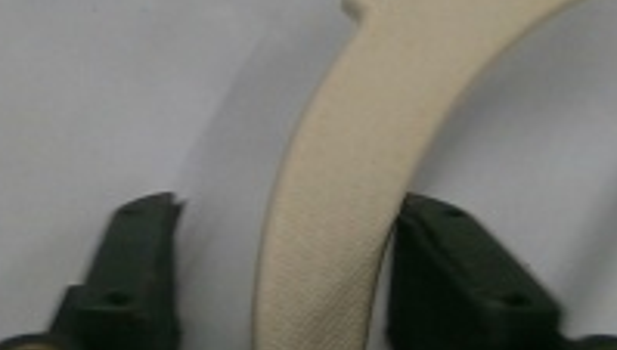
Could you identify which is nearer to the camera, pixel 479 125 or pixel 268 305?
pixel 268 305

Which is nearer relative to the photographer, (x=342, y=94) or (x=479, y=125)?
(x=342, y=94)

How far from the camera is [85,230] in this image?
0.110 meters

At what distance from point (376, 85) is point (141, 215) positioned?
0.035 m

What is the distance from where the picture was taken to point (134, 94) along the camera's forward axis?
123 millimetres

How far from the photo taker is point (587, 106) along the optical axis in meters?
0.140

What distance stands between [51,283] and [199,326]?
2.5cm

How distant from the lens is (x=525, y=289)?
0.074 meters

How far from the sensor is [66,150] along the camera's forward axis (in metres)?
0.115

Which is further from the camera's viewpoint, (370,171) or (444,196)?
(444,196)

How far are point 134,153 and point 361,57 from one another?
0.049 m

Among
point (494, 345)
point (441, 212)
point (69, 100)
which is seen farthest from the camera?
point (69, 100)

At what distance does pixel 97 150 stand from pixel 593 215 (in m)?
0.090

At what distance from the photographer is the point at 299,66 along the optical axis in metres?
0.132

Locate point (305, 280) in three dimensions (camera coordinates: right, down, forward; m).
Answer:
(-0.001, 0.013, 0.083)

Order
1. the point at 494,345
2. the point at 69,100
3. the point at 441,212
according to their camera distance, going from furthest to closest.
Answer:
the point at 69,100 → the point at 441,212 → the point at 494,345

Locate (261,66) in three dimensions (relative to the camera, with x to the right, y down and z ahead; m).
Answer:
(-0.009, -0.021, 0.131)

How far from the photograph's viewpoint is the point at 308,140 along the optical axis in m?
0.085

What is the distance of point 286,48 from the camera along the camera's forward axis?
5.25 inches

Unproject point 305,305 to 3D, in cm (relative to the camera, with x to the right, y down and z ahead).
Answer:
(-0.1, 1.6, 8.3)

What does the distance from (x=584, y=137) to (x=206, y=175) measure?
73mm

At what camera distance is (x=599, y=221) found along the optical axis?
129 millimetres
